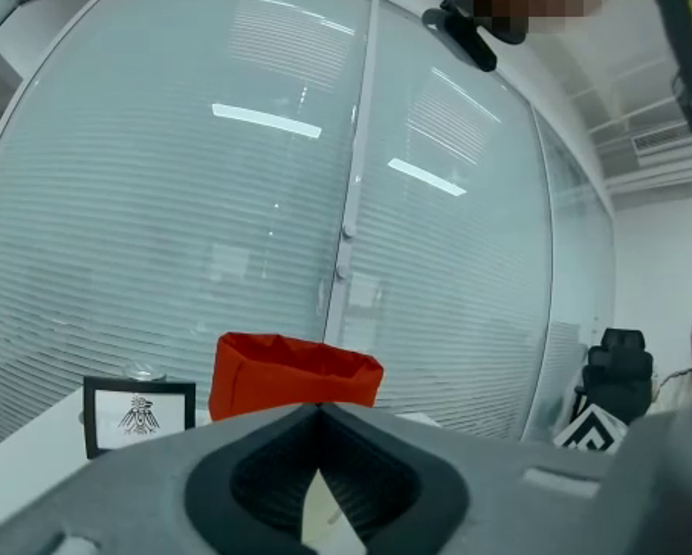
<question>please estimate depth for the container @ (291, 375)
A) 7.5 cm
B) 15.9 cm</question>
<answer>B</answer>
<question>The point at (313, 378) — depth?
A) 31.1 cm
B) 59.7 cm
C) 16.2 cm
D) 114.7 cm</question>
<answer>C</answer>
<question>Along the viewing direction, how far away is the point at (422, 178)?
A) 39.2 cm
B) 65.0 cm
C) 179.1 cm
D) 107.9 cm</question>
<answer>B</answer>
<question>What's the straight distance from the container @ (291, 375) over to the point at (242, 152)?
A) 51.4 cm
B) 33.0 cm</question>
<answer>A</answer>
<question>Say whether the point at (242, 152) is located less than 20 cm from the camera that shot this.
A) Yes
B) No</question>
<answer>B</answer>
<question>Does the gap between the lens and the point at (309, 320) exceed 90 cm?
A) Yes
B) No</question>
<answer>B</answer>
